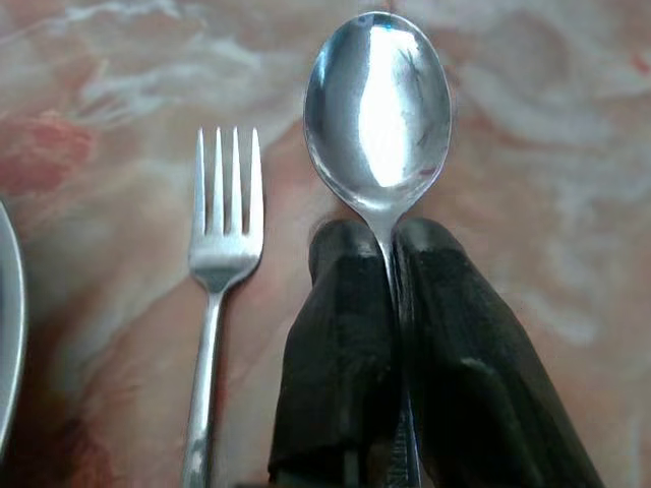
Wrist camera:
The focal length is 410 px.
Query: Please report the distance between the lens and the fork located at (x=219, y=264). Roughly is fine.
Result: roughly 12 cm
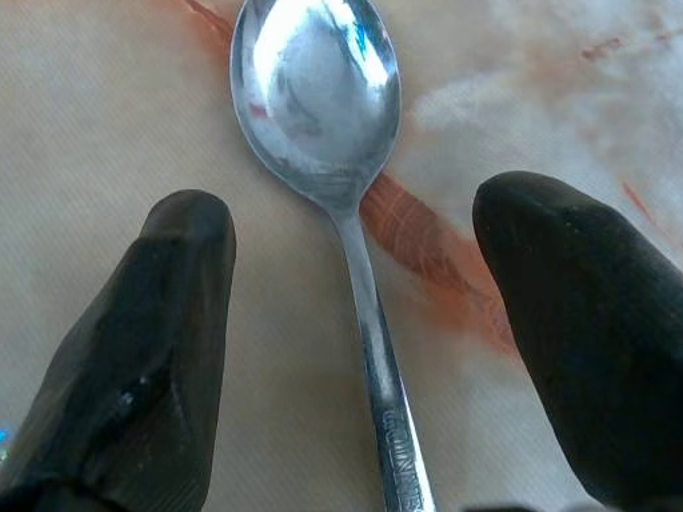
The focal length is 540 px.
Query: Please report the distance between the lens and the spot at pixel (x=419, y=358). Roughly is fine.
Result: roughly 12 cm
